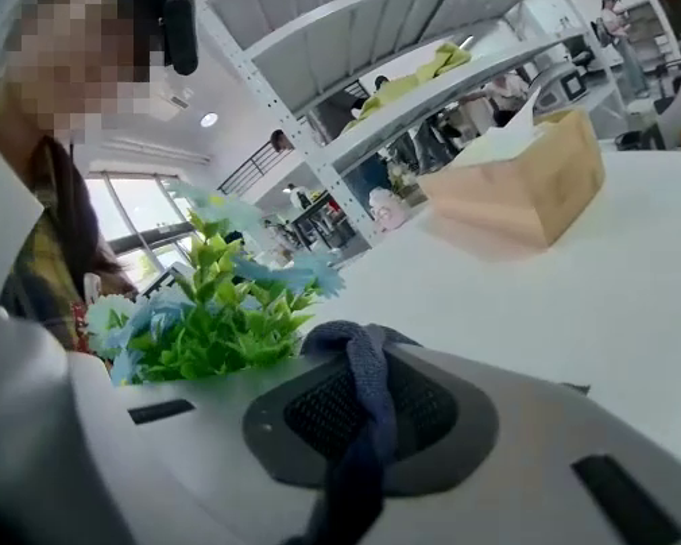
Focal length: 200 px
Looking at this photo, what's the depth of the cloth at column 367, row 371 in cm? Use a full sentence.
The cloth at column 367, row 371 has a depth from the camera of 9.0 cm.

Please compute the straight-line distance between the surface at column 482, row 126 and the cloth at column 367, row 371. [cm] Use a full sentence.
The distance of the surface at column 482, row 126 from the cloth at column 367, row 371 is about 404.3 cm.

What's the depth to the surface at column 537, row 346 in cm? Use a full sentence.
The image puts the surface at column 537, row 346 at a depth of 8.4 cm.

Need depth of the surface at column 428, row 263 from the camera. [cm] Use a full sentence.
From the lens, the surface at column 428, row 263 is about 24.4 cm away.

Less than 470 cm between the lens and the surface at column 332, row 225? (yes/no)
Yes.

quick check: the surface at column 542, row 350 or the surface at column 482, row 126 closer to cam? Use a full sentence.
In the depth comparison of the surface at column 542, row 350 and the surface at column 482, row 126, the closer one is the surface at column 542, row 350.

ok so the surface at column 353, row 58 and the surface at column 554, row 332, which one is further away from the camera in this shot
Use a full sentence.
Checking the surface at column 353, row 58 against the surface at column 554, row 332, the farther from the camera turns out to be the surface at column 353, row 58.

